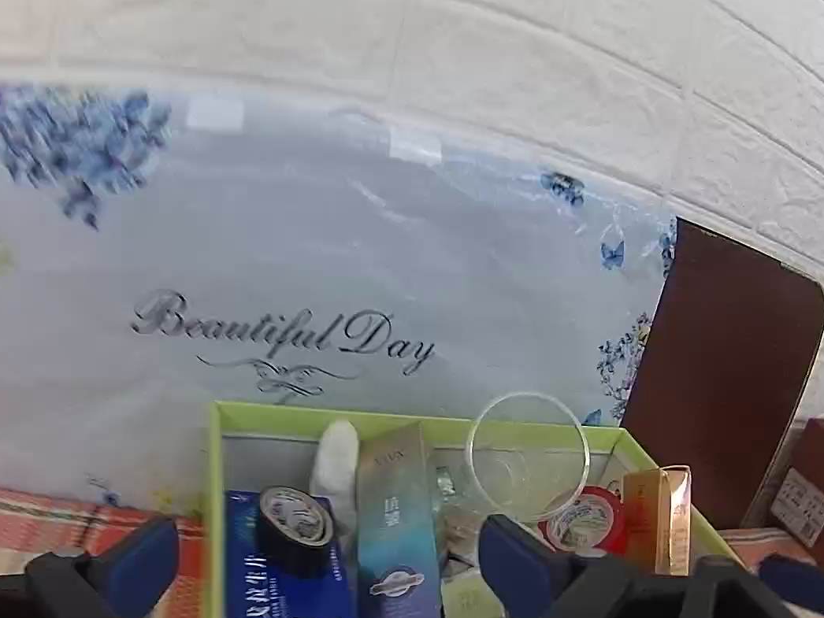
If I stand where the camera is, which way do I move my hand to go from the red tape roll at (x=584, y=527) to the black tape roll at (x=295, y=519), left or right?
(a) left
(b) right
(a) left
To make the red tape roll at (x=584, y=527)'s bounding box enclose the black tape roll at (x=295, y=519) as well, do you extend it on the left or right side?
(a) left
(b) right
(a) left
